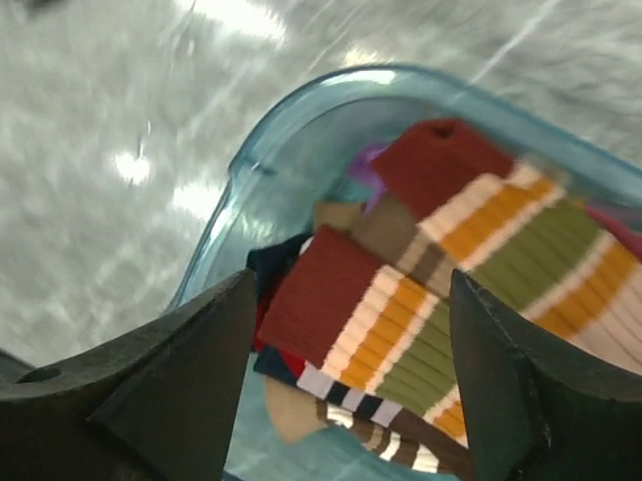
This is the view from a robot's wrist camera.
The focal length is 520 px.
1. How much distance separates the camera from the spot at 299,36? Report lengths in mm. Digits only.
311
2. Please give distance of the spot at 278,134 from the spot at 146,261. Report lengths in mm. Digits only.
169
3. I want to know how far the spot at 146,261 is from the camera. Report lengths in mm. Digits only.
359
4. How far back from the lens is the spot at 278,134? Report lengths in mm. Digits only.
237
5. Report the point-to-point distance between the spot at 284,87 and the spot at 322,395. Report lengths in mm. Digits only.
186
